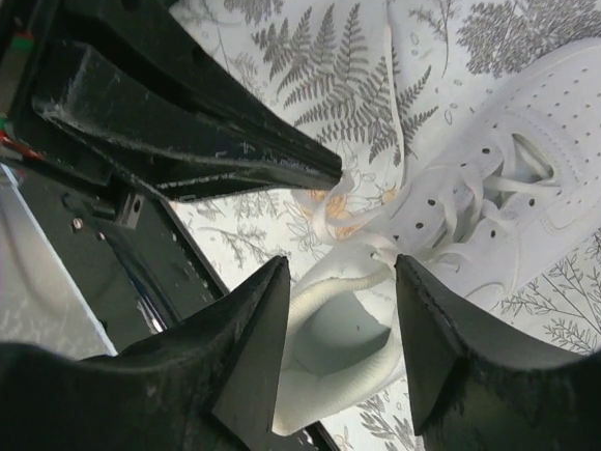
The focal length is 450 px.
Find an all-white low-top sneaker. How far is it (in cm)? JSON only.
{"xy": [521, 187], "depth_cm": 21.9}
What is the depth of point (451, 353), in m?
0.072
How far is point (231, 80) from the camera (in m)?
0.172
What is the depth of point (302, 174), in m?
0.193
